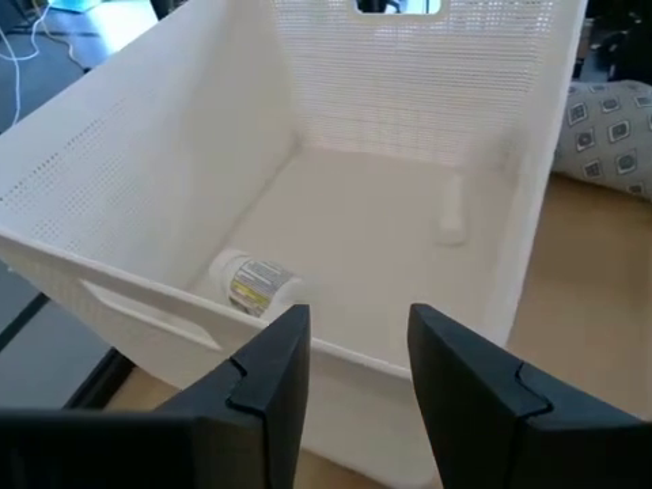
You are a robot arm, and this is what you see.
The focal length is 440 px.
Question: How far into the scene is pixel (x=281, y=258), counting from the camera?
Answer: 0.44m

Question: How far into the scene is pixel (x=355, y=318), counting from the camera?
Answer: 0.38m

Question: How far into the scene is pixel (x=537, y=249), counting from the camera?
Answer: 0.42m

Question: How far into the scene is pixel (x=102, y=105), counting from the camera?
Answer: 0.31m

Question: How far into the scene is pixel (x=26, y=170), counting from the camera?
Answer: 0.27m

